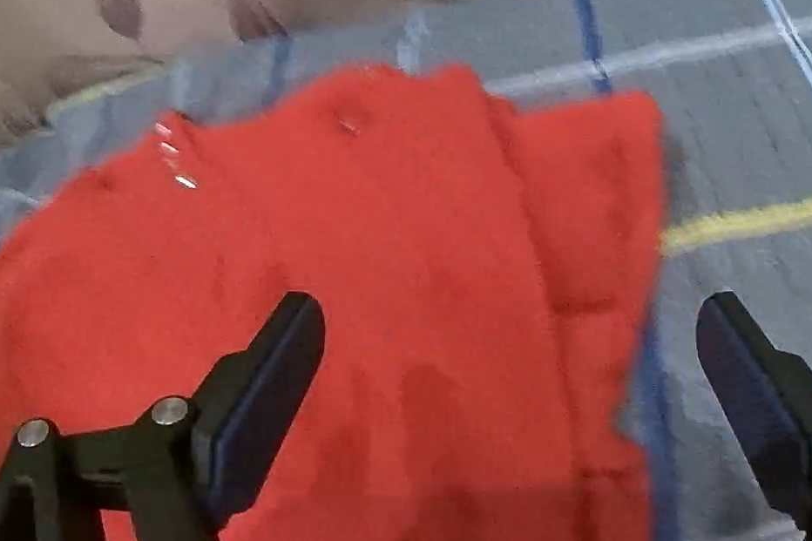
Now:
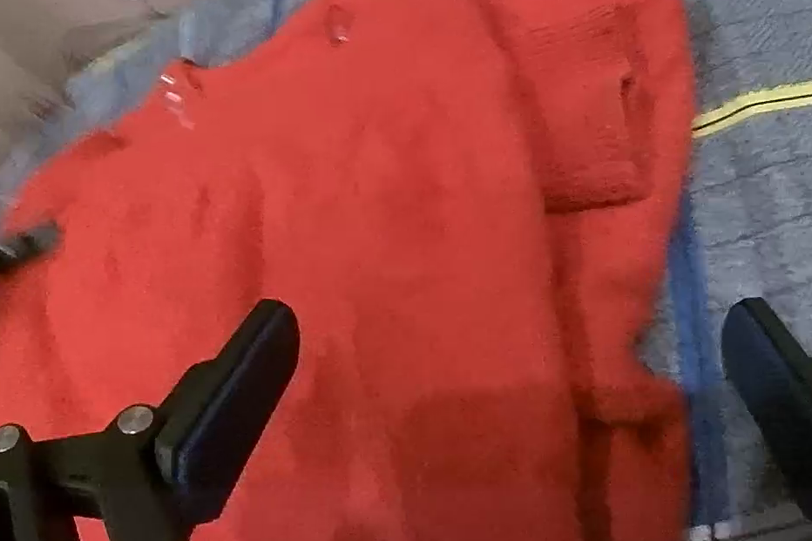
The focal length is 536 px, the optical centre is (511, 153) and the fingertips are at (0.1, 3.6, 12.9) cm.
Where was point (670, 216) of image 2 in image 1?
[639, 316]
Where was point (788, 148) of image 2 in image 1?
[734, 265]
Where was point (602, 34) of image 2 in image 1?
[592, 162]
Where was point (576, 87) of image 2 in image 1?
[569, 206]
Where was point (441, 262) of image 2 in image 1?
[456, 344]
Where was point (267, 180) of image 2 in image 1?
[274, 248]
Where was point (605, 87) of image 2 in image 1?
[592, 208]
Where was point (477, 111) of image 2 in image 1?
[482, 211]
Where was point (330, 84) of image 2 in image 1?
[343, 172]
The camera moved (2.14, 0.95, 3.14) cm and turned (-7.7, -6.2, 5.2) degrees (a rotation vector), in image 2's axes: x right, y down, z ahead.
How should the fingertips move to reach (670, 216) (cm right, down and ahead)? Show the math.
Same point in image 1: (639, 316)
Lens distortion: small
Corrected for the turn = (639, 316) rotated by (7.7, 6.2, -5.2) degrees = (709, 229)
Disparity in x = 709 - 670 = 39 px
Pixels from centre = 709 - 511 = 198 px
Depth = (focal length × move right - pixels from centre × move ahead) / disparity = (536 × 2.14 - 198 × 3.14) / 39 = (1147.04 - 621.72) / 39 = 525.32 / 39 = 13.5 cm
Right of the camera = (x - centre x) × depth / focal length = (670 - 511) × 13.5 / 536 = 4.0 cm
Down from the camera = (y - centre y) × depth / focal length = (216 - 153) × 13.5 / 536 = 1.6 cm
Offset = (right, down, depth) - fingertips = (4.0, 1.6, 13.5) - (0.1, 3.6, 12.9) = (3.9, -2.0, 0.6) cm
Would closing now pinch that exact spot? maybe
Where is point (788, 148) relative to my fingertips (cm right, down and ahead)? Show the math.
Same point in image 1: (734, 265)
Lens distortion: too large to triangulate
Estimated depth ≈ 13.1 cm
Right of the camera ≈ 7.5 cm
Down from the camera ≈ -0.1 cm
Offset = (right, down, depth) - fingertips = (7.5, -0.1, 13.1) - (0.1, 3.6, 12.9) = (7.4, -3.7, 0.2) cm
Would closing now pinch that exact spot? no
